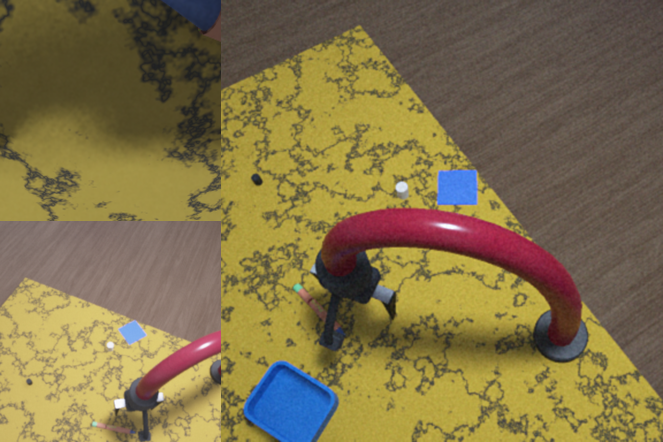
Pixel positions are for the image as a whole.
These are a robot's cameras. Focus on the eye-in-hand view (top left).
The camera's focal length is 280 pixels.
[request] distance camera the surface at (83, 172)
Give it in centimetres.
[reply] Looks like 12.4 cm.
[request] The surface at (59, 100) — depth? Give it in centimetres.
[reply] Its depth is about 9.9 cm.
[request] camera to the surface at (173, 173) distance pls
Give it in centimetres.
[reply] The depth is 12.5 cm.
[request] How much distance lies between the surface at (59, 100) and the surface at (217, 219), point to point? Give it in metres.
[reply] My estimate is 0.123 m.
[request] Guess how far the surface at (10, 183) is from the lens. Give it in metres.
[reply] 0.133 m or so.
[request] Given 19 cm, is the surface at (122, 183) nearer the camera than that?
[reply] Yep
